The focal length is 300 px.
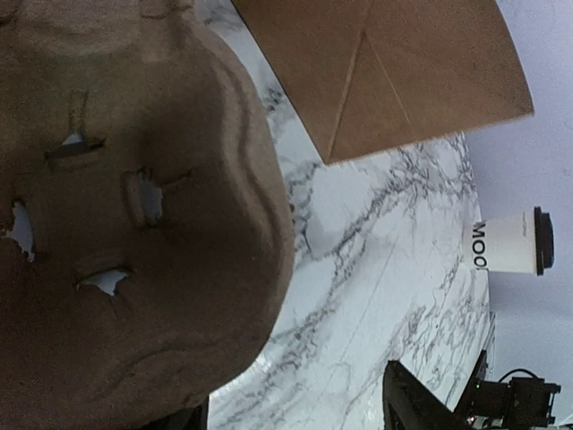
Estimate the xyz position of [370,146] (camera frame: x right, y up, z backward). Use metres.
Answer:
(0.041, 0.039, -0.153)

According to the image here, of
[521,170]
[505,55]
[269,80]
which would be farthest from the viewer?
[521,170]

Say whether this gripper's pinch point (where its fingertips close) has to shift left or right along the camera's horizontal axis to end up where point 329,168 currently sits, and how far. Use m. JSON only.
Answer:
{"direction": "right", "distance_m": 0.021}

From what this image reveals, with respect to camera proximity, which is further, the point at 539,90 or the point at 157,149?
the point at 539,90

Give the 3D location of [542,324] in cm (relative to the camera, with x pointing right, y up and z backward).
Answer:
(51.9, -21.5, -45.3)

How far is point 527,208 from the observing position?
44.2cm

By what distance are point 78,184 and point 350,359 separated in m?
0.176

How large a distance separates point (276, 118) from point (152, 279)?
0.111 meters

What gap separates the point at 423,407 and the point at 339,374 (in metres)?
0.118

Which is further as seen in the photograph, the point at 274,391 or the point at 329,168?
the point at 329,168

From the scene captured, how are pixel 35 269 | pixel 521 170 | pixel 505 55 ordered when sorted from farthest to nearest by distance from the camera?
pixel 521 170, pixel 505 55, pixel 35 269

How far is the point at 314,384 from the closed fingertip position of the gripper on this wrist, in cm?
7.5

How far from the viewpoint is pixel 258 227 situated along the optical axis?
0.077 m

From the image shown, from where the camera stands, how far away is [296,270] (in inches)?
6.07

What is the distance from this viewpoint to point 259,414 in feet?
0.420

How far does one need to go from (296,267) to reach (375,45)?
11.5 centimetres

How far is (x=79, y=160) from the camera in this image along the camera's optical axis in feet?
0.260

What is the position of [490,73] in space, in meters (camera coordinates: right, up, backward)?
(0.081, 0.060, -0.095)

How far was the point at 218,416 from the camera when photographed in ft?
0.374

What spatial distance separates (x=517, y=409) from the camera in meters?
0.291

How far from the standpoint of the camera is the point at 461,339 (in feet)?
1.123

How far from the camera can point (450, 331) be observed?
0.311 m

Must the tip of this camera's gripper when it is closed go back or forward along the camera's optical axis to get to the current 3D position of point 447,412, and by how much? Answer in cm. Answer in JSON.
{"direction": "back", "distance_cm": 3.5}

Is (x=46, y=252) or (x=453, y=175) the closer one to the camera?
(x=46, y=252)

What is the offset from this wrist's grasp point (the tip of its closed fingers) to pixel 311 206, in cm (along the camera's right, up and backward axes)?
(1.0, 6.1, -7.3)

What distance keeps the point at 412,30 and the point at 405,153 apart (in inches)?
6.43
